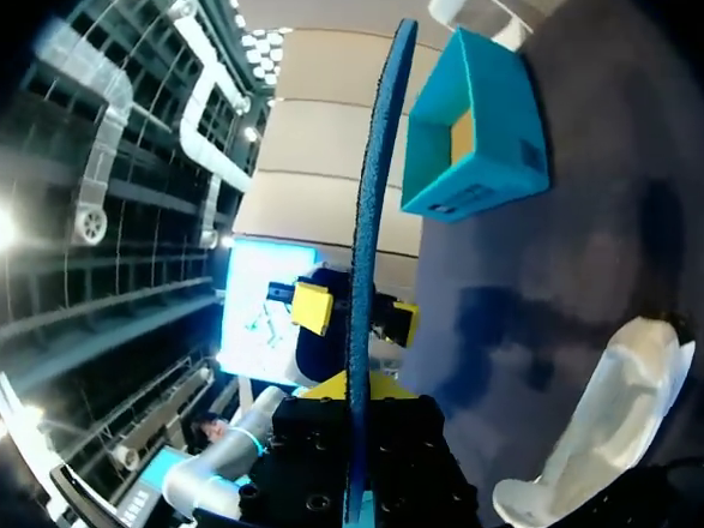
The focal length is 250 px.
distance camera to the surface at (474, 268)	49 cm
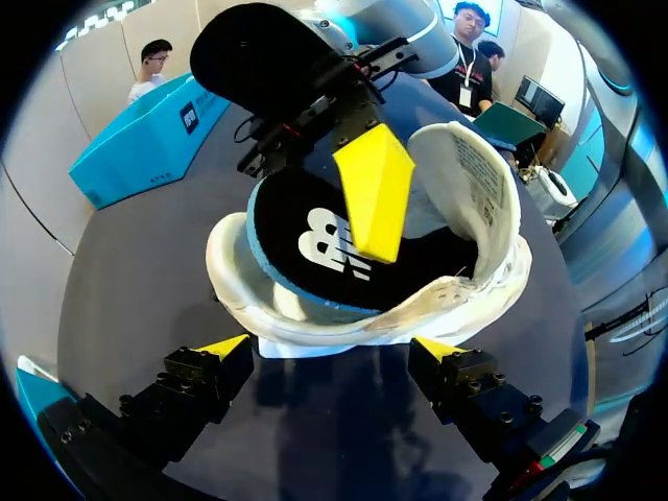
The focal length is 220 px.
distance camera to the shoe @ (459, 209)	10 cm
